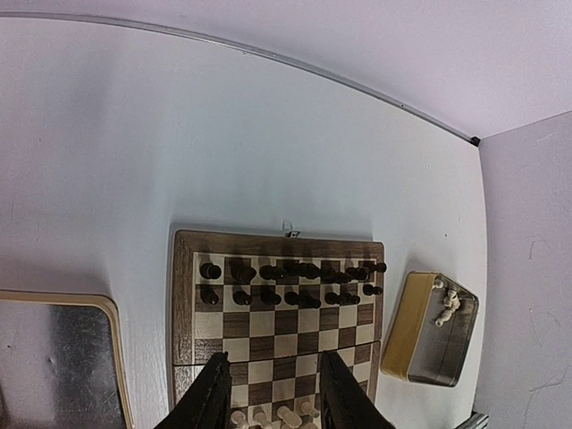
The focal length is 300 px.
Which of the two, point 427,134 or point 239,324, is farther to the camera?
point 427,134

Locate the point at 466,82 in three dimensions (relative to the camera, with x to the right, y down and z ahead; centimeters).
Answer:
(34.8, -23.4, 45.6)

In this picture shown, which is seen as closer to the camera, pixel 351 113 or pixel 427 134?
pixel 351 113

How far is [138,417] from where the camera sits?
0.878 feet

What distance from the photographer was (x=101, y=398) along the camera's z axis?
9.83 inches

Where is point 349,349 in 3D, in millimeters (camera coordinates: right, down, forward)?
(96, 187, 373)

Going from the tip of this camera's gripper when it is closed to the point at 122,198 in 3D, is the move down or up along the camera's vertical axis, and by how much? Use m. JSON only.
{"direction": "up", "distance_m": 0.064}

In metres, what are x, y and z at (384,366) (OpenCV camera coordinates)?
(0.167, 0.245, 0.412)

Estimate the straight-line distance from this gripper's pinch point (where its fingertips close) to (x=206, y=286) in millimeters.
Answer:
228

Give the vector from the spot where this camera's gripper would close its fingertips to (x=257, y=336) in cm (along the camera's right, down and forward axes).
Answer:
(-2.2, 9.0, 22.9)

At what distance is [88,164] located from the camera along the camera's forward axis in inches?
11.39

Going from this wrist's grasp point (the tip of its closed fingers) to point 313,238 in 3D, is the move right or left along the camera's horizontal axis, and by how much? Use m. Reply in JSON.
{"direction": "right", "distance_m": 0.047}

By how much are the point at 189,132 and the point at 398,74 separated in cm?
36.8

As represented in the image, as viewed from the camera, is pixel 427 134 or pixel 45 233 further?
pixel 427 134

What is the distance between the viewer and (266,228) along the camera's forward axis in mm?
372

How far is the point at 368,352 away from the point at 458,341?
0.810 ft

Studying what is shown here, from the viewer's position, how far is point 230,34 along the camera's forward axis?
0.388m

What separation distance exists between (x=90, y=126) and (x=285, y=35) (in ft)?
0.956

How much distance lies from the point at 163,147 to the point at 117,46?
157mm

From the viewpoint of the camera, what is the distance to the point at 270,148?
39.1cm

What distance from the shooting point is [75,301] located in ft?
0.744

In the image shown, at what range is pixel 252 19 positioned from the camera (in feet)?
1.177

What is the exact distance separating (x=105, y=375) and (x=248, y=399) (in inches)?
6.39

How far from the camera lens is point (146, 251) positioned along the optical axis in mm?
306

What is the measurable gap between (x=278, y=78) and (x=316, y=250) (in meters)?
0.249

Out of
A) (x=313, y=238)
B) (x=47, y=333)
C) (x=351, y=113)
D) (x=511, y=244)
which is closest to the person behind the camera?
(x=47, y=333)

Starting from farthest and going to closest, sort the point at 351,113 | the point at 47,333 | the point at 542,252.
the point at 542,252, the point at 351,113, the point at 47,333
